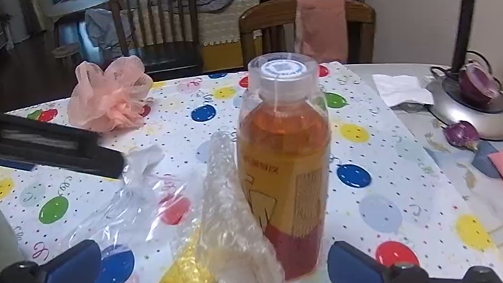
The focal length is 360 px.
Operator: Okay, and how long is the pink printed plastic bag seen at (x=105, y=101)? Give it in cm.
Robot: approx. 12.7 centimeters
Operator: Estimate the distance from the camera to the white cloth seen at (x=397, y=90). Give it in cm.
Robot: approx. 54.5 centimeters
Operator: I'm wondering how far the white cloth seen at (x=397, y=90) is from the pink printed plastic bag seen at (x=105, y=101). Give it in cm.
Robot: approx. 47.0 centimeters
